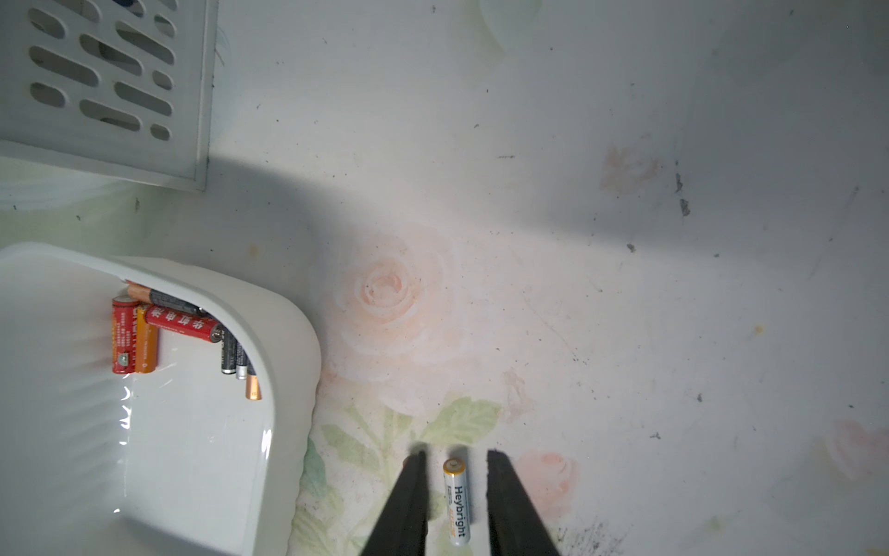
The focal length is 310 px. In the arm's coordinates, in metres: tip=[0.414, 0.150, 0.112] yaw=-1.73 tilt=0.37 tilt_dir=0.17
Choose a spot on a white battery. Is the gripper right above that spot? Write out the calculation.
White battery: pixel (457, 500)
Where the gripper would land: (468, 353)
Offset right in the image ≈ -0.005 m
Offset up in the image ≈ -0.084 m
Image right, in the arm's axes = (cos(yaw), sin(yaw)) = (cos(-1.73), sin(-1.73)) = (-0.159, -0.987)
Image up, in the arm's axes = (-sin(yaw), cos(yaw)) = (0.987, -0.159)
Move = offset right × image right + offset up × image up = -0.005 × (-0.159, -0.987) + (-0.084) × (0.987, -0.159) = (-0.082, 0.018) m
New position = tip + move = (0.414, 0.150) + (-0.082, 0.018) = (0.332, 0.168) m
Length of the move = √((-0.082)² + 0.018²) = 0.084 m
Lined up (within 0.02 m)? 0.084 ≥ 0.02, so no
